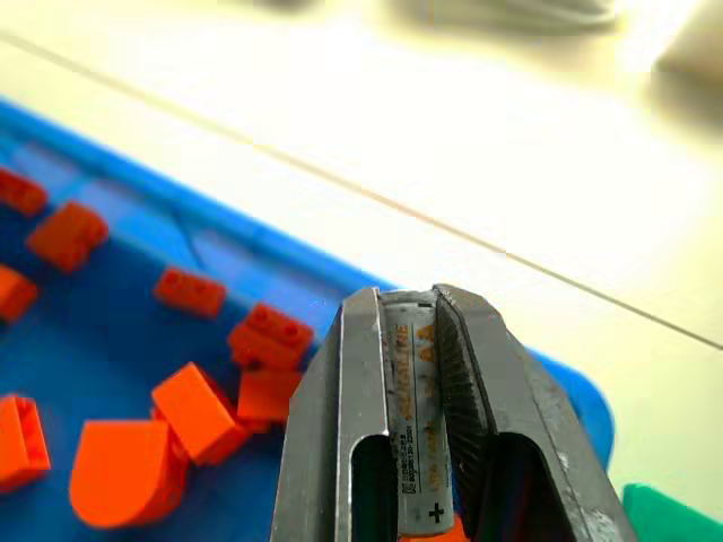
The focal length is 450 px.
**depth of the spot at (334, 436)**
About 60 mm from the camera.

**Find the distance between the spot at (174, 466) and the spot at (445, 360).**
Just about 125 mm.

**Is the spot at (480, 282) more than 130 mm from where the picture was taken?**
yes

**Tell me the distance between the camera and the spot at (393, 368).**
It's about 87 mm away.

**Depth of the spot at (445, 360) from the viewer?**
Estimated at 83 mm.

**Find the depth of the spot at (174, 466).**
The spot at (174, 466) sits about 160 mm away.

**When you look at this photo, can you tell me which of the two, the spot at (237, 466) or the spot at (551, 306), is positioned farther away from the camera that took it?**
I think the spot at (551, 306).

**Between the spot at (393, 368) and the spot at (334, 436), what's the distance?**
It's about 29 mm.

